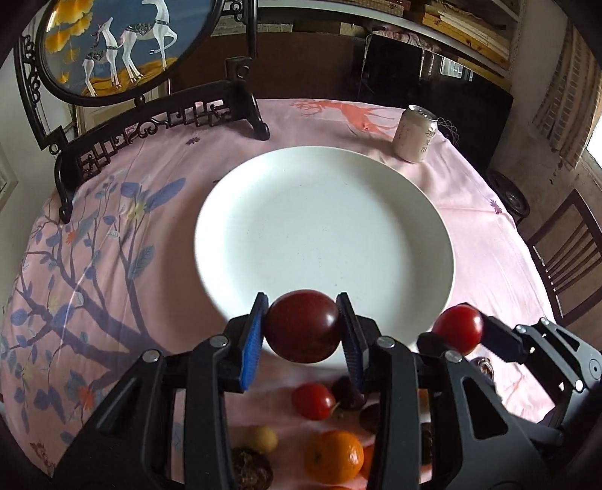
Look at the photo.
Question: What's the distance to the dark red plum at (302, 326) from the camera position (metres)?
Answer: 0.095

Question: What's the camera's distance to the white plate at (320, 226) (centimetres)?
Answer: 24.3

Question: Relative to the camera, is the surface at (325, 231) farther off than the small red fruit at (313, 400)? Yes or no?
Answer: yes

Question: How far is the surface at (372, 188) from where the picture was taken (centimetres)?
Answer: 27.8

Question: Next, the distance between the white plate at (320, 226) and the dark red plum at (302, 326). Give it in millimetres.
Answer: 158

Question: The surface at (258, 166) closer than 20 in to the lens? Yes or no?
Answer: yes

